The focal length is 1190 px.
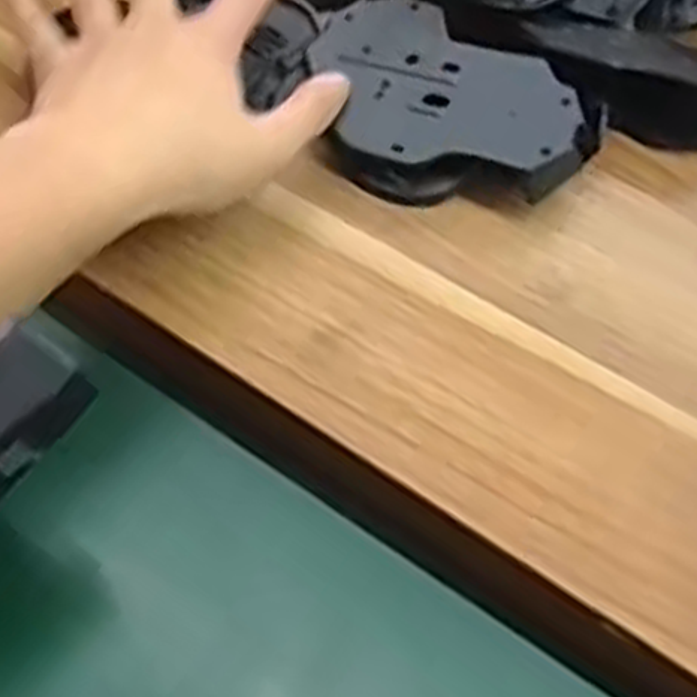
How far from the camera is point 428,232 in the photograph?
0.489m

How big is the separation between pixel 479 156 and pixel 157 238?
13.9 cm

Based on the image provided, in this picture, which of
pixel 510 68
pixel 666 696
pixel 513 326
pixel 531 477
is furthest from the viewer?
pixel 510 68

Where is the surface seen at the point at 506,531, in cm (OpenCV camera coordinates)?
(5.2, 6.1, 40.5)

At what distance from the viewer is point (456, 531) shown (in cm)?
40.6

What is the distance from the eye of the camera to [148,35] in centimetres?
45.9

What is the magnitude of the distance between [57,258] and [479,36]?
0.811ft

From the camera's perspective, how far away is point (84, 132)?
39.4 cm

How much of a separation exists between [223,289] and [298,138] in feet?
0.230

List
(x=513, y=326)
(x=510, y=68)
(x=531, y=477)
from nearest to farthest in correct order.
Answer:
(x=531, y=477) < (x=513, y=326) < (x=510, y=68)

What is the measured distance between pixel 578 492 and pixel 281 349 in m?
0.114

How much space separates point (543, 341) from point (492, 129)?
0.319 feet

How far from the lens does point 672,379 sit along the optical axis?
1.509 feet

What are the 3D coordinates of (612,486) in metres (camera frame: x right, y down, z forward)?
(0.090, 0.047, 0.419)

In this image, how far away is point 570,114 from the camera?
502 mm

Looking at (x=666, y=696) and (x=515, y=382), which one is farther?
(x=515, y=382)

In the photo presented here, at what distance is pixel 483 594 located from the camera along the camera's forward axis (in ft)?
1.316

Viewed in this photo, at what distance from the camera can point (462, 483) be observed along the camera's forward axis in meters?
0.414

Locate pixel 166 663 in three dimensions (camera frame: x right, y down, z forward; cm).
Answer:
(-5.9, 10.2, 39.0)

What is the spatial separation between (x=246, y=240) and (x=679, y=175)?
7.95 inches

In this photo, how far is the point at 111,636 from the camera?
39.7 centimetres
